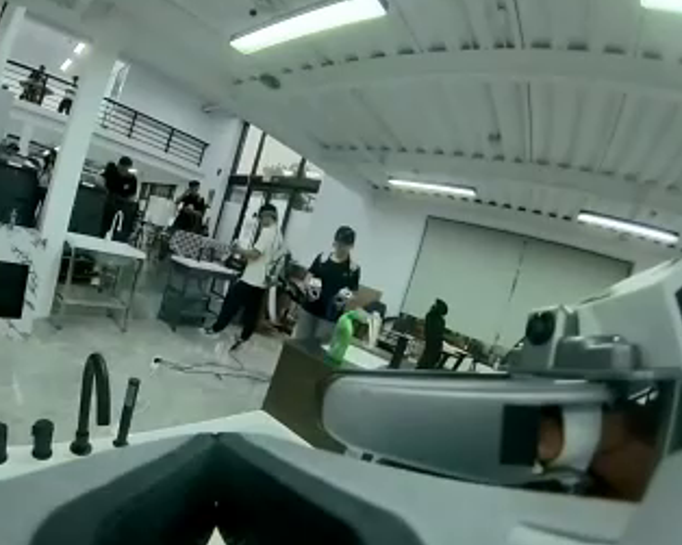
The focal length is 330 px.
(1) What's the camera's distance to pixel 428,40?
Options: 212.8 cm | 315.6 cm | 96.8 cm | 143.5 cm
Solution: 212.8 cm
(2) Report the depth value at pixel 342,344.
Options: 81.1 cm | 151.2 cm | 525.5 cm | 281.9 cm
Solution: 151.2 cm
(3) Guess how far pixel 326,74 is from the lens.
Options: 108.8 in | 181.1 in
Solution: 108.8 in
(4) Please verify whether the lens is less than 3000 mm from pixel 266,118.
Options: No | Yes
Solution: No
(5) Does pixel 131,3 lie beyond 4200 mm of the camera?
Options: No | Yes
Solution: No
